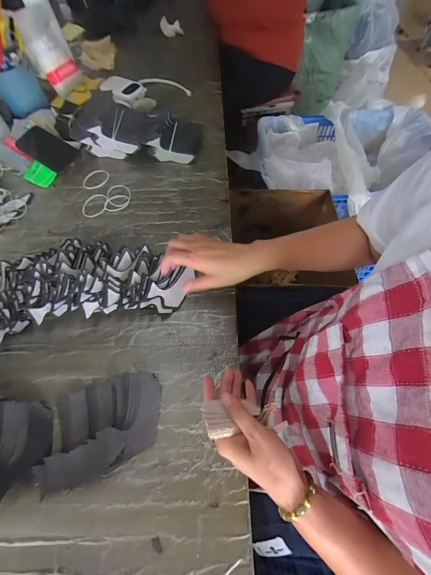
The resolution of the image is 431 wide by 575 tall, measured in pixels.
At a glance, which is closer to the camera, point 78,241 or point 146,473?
point 146,473

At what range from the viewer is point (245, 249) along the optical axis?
371 millimetres

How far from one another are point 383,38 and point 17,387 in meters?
2.319

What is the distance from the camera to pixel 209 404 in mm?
307

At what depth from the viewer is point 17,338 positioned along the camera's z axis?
0.431m

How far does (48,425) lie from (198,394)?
0.217m

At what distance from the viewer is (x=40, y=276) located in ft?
1.419

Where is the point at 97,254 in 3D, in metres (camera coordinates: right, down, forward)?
(-0.220, -0.061, 0.482)

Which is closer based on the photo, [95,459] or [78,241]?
[95,459]

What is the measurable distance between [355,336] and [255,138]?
1171 millimetres

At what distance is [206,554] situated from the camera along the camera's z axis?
0.304m

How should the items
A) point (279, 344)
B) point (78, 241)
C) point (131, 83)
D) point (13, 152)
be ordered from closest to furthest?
point (279, 344), point (78, 241), point (13, 152), point (131, 83)

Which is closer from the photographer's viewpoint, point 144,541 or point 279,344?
point 144,541

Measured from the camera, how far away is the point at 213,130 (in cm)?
66.2

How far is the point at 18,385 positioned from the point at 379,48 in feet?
7.507

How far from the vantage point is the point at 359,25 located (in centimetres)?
136.4

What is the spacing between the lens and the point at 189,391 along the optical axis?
0.385 metres

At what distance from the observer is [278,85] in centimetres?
102.3

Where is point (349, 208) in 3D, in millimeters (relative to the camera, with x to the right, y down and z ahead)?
(416, -245, 803)

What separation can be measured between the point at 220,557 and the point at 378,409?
10.46 inches

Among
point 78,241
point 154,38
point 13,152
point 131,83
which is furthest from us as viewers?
point 154,38

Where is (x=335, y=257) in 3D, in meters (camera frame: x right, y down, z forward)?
(0.185, -0.047, 0.399)

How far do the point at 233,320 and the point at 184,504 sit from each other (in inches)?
9.84
